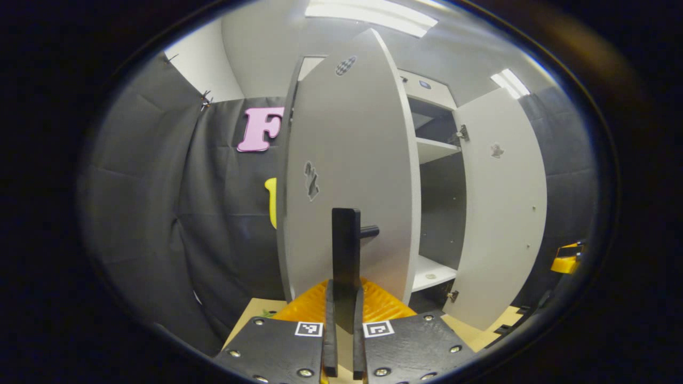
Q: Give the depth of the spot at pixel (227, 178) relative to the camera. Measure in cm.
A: I'd estimate 57.9 centimeters.
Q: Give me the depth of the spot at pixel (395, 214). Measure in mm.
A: About 127 millimeters.
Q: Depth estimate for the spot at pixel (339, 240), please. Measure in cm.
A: It's roughly 11.8 centimeters from the lens.
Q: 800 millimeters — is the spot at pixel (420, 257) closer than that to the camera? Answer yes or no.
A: Yes.
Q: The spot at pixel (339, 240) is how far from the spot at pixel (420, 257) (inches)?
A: About 24.4 inches, straight-line.
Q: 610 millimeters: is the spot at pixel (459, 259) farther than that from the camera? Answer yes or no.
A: No.
